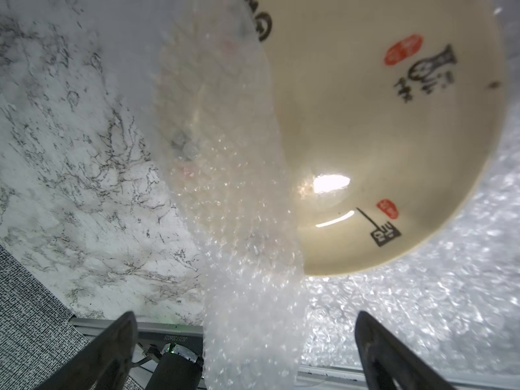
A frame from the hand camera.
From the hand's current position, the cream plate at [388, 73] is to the right.
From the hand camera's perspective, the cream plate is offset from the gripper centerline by 9 cm up.
